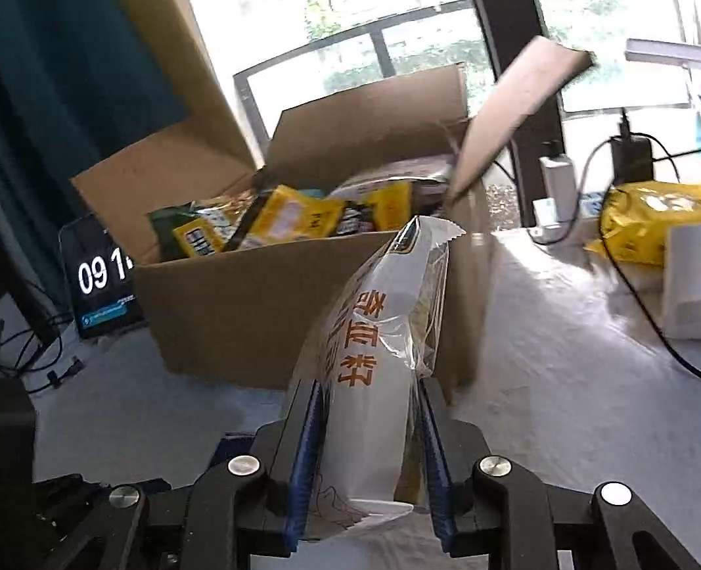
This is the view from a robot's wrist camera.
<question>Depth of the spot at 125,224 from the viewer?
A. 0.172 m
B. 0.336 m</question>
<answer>B</answer>
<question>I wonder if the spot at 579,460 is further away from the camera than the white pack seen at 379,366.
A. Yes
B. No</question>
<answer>A</answer>
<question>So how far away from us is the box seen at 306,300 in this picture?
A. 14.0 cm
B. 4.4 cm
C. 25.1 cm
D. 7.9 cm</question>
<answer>C</answer>
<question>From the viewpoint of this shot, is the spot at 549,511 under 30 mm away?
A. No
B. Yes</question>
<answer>A</answer>
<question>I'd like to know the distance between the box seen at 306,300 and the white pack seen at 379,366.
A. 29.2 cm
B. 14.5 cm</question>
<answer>B</answer>
